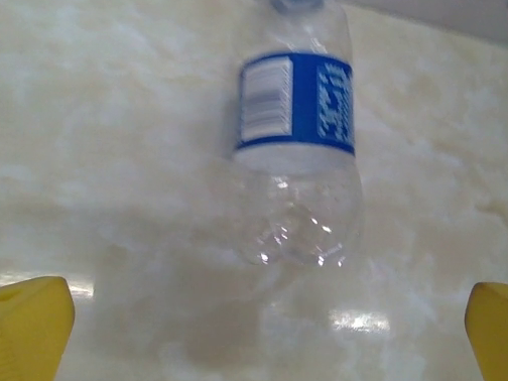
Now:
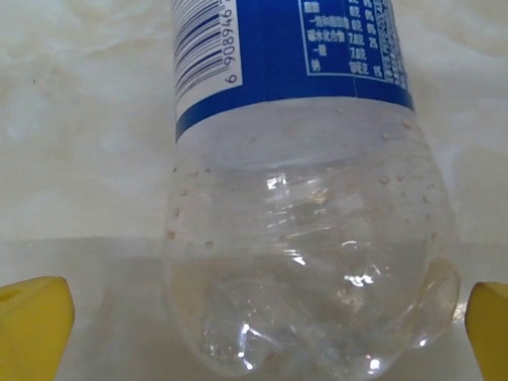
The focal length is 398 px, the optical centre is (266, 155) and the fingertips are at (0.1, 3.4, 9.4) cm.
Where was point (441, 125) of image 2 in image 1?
[364, 163]
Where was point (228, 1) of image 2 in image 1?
[284, 92]
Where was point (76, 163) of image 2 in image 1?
[145, 147]
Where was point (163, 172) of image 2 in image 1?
[201, 163]
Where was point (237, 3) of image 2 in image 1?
[292, 95]
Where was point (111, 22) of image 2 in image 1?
[178, 61]
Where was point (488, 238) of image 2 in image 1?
[377, 228]
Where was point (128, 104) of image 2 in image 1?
[183, 116]
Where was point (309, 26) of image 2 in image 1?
[322, 114]
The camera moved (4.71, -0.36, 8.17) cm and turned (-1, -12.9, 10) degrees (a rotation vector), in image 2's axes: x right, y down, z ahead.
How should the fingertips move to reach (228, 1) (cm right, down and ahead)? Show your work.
Match in image 1: (284, 92)
Lens distortion: small
Without the rotation = (284, 92) rotated by (1, 12.9, -10) degrees = (364, 72)
Disparity in x = 364 - 228 = 136 px
Pixels from centre = 364 - 266 = 98 px
Depth = (focal length * move right - pixels from centre * move ahead) / disparity = (398 * 4.71 - 98 * 8.17) / 136 = (1874.58 - 800.66) / 136 = 1073.92 / 136 = 7.9 cm
Right of the camera = (x - centre x) * depth / focal length = (228 - 266) * 7.9 / 398 = -0.8 cm
Down from the camera = (y - centre y) * depth / focal length = (1 - 155) * 7.9 / 398 = -3.1 cm
Offset = (right, down, depth) - fingertips = (-0.8, -3.1, 7.9) - (0.1, 3.4, 9.4) = (-0.9, -6.5, -1.5) cm
Between the fingers? no
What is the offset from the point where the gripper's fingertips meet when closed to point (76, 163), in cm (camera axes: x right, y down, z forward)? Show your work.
Match in image 1: (145, 147)
Lens distortion: small
Without the rotation = (145, 147) rotated by (1, 12.9, -10) degrees = (237, 153)
Disparity in x = 237 - 76 = 161 px
Pixels from centre = 237 - 266 = -29 px
Depth = (focal length * move right - pixels from centre * move ahead) / disparity = (398 * 4.71 - (-29) * 8.17) / 161 = (1874.58 - (-236.93)) / 161 = 2111.51 / 161 = 13.1 cm
Right of the camera = (x - centre x) * depth / focal length = (76 - 266) * 13.1 / 398 = -6.3 cm
Down from the camera = (y - centre y) * depth / focal length = (163 - 155) * 13.1 / 398 = 0.3 cm
Offset = (right, down, depth) - fingertips = (-6.3, 0.3, 13.1) - (0.1, 3.4, 9.4) = (-6.4, -3.1, 3.7) cm
Between the fingers? no
